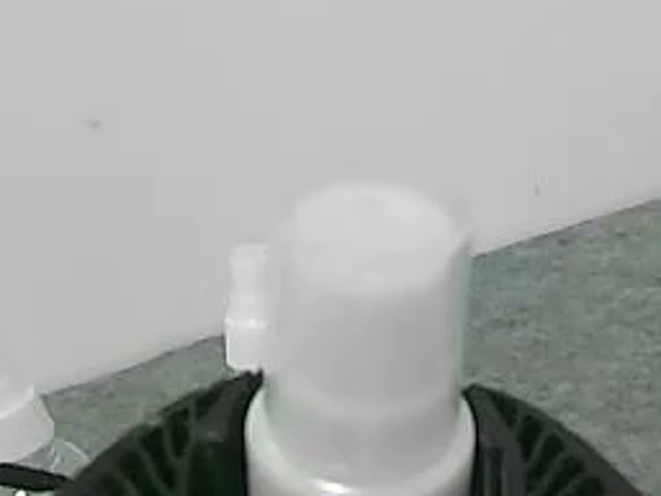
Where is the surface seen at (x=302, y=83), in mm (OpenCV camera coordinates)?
(-13, -76, 536)

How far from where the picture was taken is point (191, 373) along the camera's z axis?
0.548 m

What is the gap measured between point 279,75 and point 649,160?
224 millimetres

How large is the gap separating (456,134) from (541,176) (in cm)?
5.9

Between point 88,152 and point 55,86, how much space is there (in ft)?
0.112

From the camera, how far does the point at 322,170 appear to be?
55.7cm

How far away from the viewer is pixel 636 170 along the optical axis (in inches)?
24.73

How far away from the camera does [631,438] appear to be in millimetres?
470

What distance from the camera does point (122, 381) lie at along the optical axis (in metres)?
0.551

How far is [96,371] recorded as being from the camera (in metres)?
0.567

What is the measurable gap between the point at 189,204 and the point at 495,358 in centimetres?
15.8

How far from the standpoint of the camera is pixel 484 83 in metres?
0.568

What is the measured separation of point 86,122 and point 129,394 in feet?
0.415

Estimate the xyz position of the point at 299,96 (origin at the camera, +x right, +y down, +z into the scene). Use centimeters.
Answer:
(-1.4, -7.1, 53.8)

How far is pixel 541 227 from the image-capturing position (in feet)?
2.019

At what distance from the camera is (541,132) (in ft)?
1.944

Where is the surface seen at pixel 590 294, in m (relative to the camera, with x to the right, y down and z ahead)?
(0.124, 0.022, 0.550)
